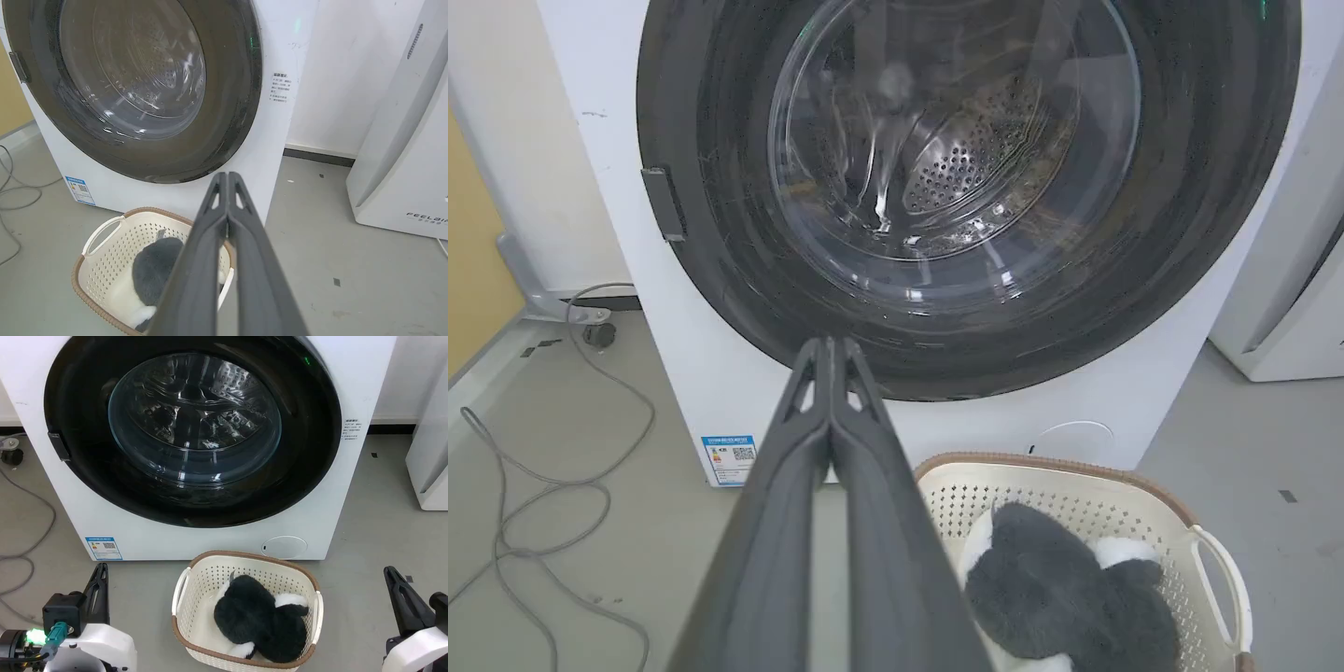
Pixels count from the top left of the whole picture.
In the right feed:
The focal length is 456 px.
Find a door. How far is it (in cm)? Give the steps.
Position in the image: (714, 142)
Endpoints: (649, 200), (1255, 200)
Size in pixels = 1255 − 649 = 606 px
Actual size ≈ 48.5 cm
Distance from the camera = focal length × actual size / size in pixels = 456 × 48.5 / 606 = 36.5 cm
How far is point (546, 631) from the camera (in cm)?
55.1
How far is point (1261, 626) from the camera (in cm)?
48.5
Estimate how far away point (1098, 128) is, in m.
0.39
